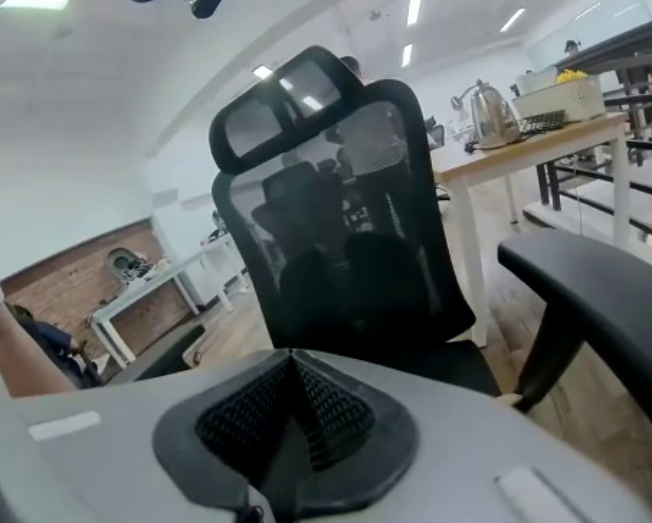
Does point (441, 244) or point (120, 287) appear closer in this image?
point (441, 244)

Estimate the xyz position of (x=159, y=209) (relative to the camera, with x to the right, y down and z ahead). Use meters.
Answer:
(-2.045, -0.613, 2.165)

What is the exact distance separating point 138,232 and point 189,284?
912 mm

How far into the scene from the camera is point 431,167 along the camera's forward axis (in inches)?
14.42

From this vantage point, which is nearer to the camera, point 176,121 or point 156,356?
point 156,356

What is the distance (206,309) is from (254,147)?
8.887 feet

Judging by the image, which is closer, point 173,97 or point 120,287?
point 173,97

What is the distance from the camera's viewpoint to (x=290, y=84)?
362 millimetres

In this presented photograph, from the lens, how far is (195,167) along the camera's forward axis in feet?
9.219

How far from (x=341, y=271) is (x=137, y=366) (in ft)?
1.394

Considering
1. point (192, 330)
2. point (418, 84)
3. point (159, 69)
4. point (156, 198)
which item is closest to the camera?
point (192, 330)

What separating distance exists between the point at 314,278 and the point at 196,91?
2.148 meters

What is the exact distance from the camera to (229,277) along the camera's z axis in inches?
123.29

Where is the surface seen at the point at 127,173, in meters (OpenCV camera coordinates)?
(-2.331, -1.012, 1.818)

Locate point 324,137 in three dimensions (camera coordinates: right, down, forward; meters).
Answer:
(0.002, -0.248, 0.400)

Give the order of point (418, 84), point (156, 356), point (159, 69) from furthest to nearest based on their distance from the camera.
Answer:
point (418, 84) > point (159, 69) > point (156, 356)

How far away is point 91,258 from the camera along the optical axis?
1498mm

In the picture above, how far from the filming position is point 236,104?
398 millimetres

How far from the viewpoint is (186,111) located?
1.593m

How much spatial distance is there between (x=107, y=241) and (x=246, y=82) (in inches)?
137.35

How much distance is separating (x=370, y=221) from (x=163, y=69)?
8.690ft

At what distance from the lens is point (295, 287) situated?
49.6cm

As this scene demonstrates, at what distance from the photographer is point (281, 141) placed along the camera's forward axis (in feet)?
1.373
